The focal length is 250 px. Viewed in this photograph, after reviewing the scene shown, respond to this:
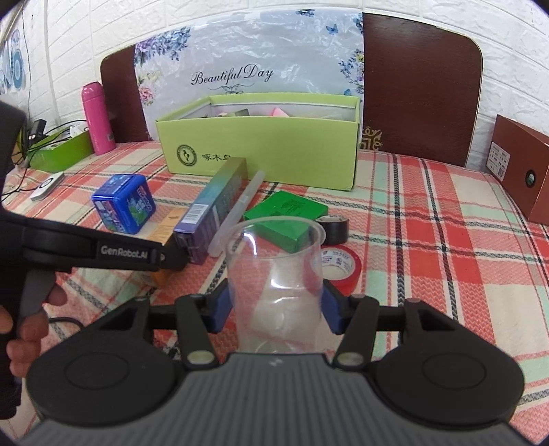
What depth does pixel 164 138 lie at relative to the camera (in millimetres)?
336

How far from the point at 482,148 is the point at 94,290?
62.6cm

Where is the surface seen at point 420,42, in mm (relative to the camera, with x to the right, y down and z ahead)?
(233, -288, 283)

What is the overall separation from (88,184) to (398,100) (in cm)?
57.5

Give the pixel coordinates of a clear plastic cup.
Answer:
[275,274]

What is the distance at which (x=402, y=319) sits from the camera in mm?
79

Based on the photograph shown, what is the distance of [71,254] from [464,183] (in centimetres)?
44.1

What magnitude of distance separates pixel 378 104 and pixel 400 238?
0.839ft

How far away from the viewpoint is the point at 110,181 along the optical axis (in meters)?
0.265

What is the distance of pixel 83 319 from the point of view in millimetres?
169

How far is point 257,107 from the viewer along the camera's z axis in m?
0.425

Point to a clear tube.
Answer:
(237, 213)

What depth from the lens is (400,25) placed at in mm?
278

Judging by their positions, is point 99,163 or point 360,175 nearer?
point 360,175

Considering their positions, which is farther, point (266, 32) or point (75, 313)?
point (266, 32)

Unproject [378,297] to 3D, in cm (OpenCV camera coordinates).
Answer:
(8.3, 6.1, 18.8)

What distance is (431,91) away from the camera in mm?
323

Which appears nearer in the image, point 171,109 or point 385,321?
point 385,321

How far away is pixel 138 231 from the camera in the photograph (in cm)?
27.3
